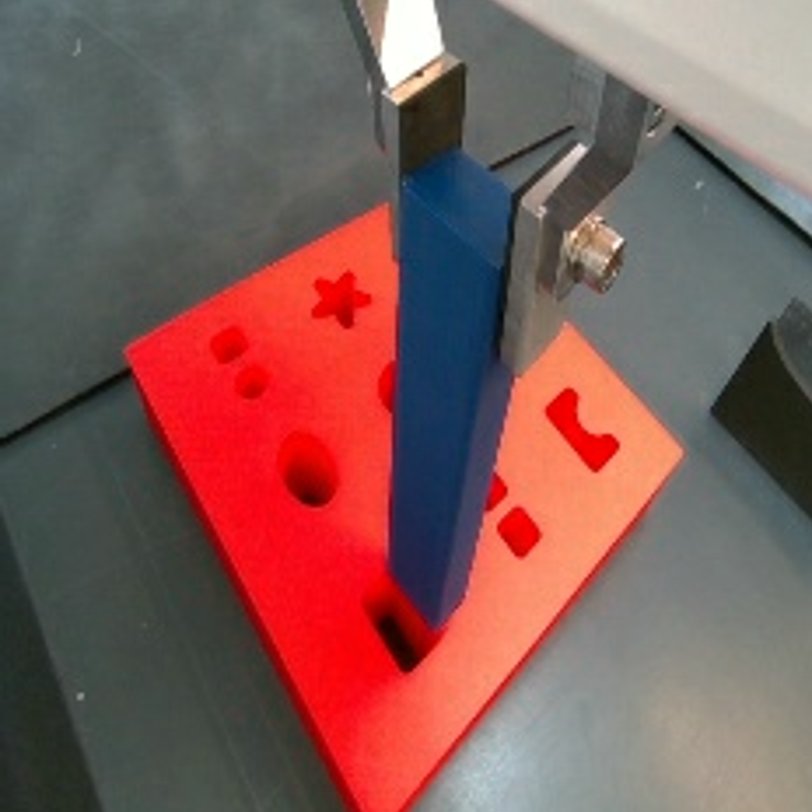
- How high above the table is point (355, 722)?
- Its height is 4.9cm.
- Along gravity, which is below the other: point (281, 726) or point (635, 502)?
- Point (281, 726) is lower.
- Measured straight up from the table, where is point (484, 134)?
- Its height is 2.5cm.
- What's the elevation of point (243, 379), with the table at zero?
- It's 4.5cm up.
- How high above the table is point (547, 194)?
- It's 22.8cm up.
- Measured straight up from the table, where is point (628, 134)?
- It's 23.8cm up.
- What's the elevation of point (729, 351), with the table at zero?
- Its height is 0.0cm.
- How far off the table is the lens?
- It's 29.3cm up.
